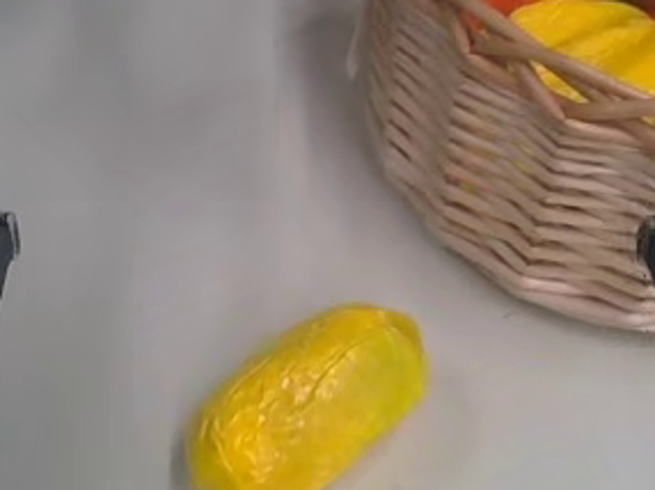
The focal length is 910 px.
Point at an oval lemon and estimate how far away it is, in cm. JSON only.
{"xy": [308, 406], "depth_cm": 24.0}
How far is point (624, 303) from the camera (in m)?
0.27
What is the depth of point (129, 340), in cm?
29.0
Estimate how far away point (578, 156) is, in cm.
23.5
